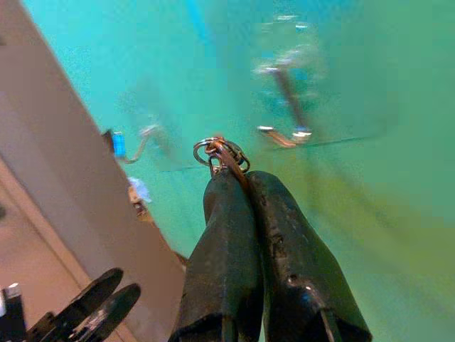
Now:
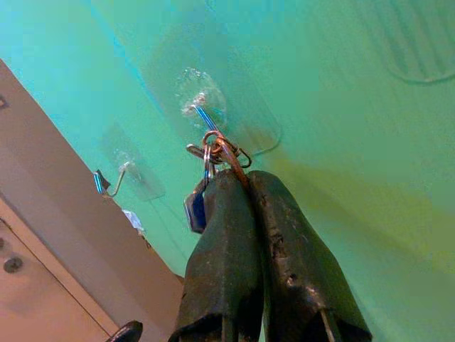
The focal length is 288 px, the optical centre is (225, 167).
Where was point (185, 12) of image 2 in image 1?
out of view
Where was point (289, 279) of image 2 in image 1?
on the gripper
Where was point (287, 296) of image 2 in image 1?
on the gripper
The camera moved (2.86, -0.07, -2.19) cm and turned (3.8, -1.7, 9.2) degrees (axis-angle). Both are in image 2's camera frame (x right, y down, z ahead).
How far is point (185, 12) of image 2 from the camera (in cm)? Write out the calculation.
In image 1: out of view, so can't triangulate
Depth by eye: about 9.5 cm
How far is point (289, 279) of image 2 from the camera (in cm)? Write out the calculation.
In image 1: it moves with the camera, so can't triangulate
Depth by eye: about 5.8 cm
